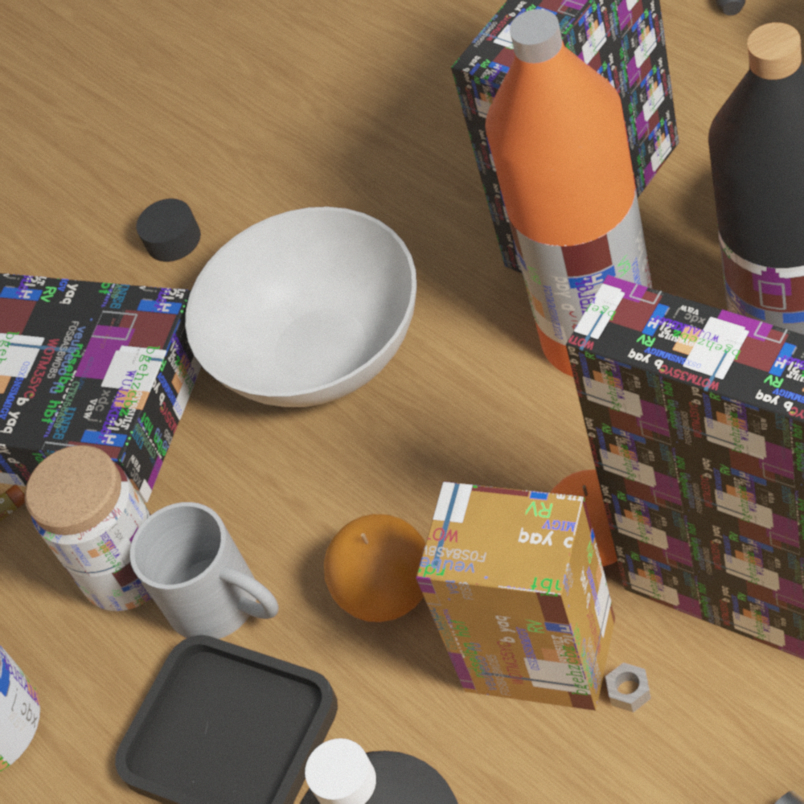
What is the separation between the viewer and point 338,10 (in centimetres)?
161.1

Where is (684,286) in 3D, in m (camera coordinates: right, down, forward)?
(0.212, -0.086, 1.352)

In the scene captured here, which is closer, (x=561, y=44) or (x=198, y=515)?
(x=561, y=44)

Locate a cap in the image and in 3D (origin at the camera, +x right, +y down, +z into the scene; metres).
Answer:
[168, 230], at (-0.190, -0.139, 1.466)

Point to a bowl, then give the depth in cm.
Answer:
(303, 306), 141.5 cm

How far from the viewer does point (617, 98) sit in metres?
1.15

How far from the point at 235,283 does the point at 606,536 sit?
384 millimetres

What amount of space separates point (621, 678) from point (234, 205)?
1.810ft

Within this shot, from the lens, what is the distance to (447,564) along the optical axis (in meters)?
1.07

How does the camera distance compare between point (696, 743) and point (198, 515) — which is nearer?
point (696, 743)

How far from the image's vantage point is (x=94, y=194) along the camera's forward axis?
5.069 feet

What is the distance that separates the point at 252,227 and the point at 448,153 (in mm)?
190

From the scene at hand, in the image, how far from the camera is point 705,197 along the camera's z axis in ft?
4.58

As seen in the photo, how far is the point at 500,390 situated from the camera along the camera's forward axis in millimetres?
1335

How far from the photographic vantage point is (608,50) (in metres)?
1.28

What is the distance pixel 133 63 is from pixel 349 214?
0.36 m

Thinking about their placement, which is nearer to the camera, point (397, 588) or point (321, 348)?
point (397, 588)

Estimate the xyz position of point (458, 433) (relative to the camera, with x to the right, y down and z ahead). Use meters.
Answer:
(0.041, 0.023, 1.320)

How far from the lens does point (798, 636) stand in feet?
3.73
